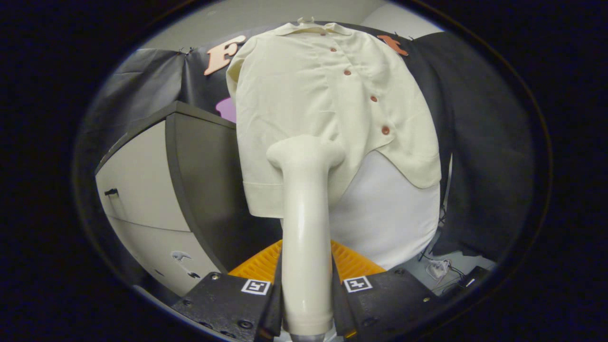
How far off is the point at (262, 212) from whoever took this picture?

25.1 cm

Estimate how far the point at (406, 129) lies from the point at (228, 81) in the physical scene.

38.6 cm

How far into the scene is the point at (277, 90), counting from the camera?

23.9 cm

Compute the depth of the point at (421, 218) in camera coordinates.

25.0 cm

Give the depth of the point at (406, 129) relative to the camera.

24.5 cm

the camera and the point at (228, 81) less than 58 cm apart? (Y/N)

Y

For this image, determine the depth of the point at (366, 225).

24.5 cm

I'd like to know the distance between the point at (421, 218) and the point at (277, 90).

40.2 cm

